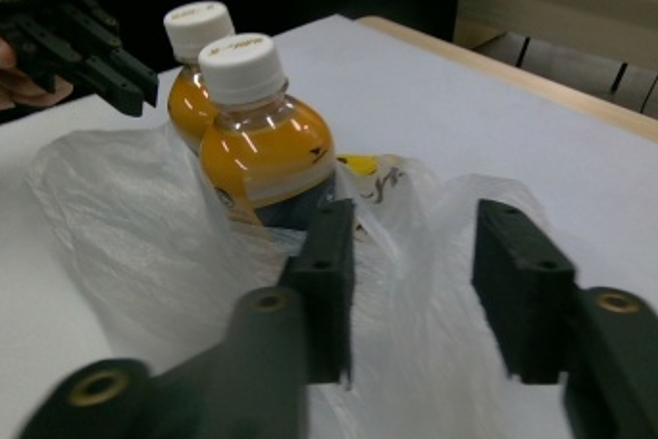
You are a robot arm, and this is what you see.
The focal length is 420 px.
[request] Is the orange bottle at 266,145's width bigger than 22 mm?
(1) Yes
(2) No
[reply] (1)
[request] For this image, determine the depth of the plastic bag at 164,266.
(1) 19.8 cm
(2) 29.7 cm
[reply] (2)
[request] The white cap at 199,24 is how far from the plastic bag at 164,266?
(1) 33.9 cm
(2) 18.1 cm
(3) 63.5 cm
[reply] (2)
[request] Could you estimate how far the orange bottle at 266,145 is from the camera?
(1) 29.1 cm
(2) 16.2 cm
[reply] (2)
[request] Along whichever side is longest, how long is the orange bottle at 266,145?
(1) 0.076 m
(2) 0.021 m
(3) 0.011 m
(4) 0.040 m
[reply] (1)
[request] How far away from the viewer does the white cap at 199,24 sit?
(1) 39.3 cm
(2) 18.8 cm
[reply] (2)
